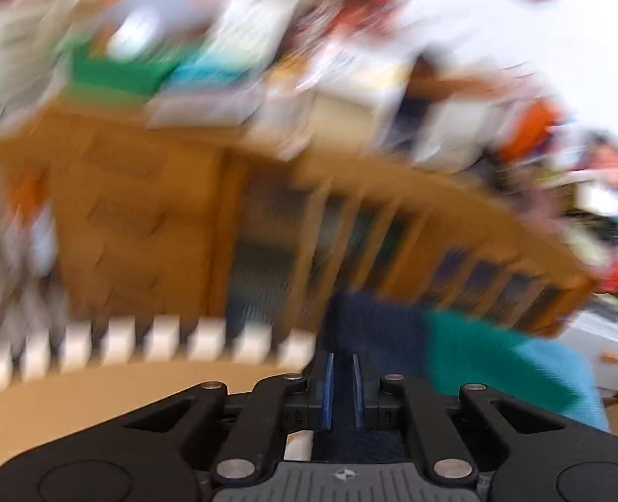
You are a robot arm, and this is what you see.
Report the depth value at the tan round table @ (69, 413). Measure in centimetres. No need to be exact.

I'd say 25 cm.

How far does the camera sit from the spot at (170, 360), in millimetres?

It's about 323 mm away.

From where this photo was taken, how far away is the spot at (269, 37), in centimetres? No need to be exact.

I'd estimate 57 cm.

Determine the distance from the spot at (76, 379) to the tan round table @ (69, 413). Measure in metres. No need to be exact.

Close to 0.04 m.

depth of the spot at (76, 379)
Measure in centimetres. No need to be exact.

Close to 28 cm.

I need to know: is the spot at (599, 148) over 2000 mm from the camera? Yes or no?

no

